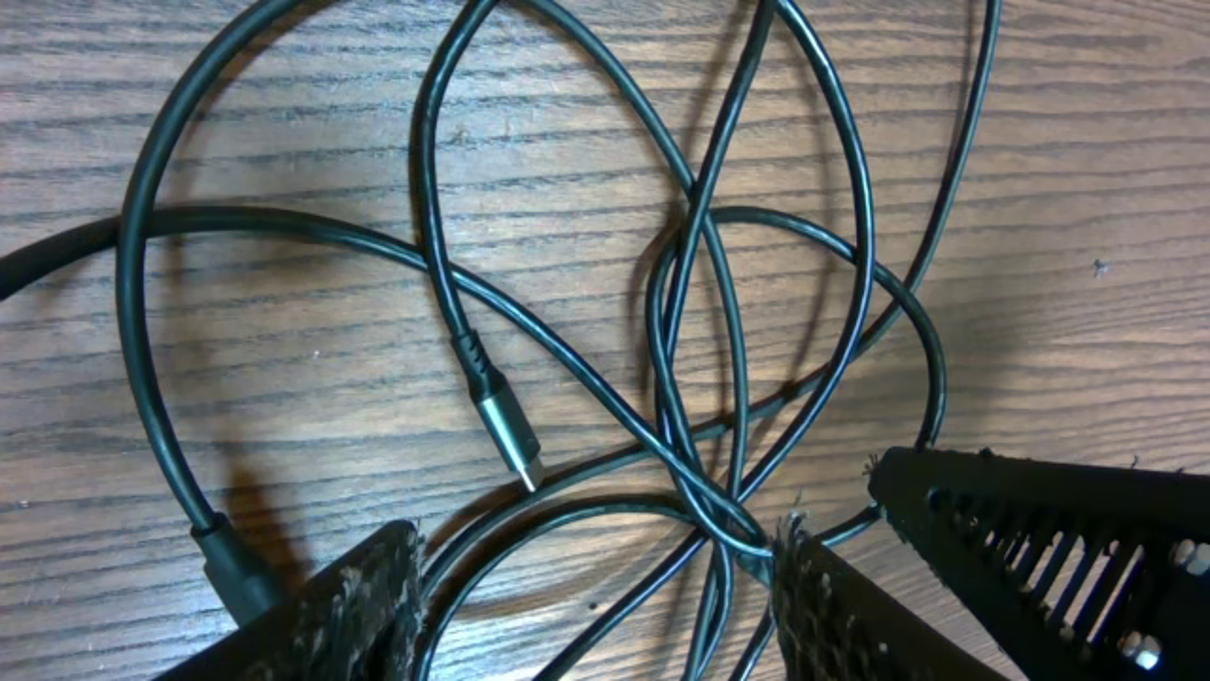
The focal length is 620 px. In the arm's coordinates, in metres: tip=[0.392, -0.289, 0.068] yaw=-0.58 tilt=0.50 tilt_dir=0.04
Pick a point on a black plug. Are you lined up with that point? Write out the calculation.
Black plug: pixel (246, 583)
Where the gripper would land: (503, 442)
Error right in the picture ≈ -0.057 m
Error up in the picture ≈ -0.023 m
Picture right, in the arm's axes = (cos(yaw), sin(yaw)) = (cos(-0.58), sin(-0.58)) = (0.836, -0.548)
Picture up, in the arm's axes = (-sin(yaw), cos(yaw)) = (0.548, 0.836)
Move = error right · picture right + error up · picture up = -0.057 · (0.836, -0.548) + (-0.023) · (0.548, 0.836) = (-0.060, 0.012) m
Target = tip + move = (0.392, -0.289) + (-0.060, 0.012) = (0.332, -0.277) m
Distance to move = √((-0.060)² + 0.012²) = 0.061 m
Lined up (within 0.02 m)? 0.061 ≥ 0.02, so no
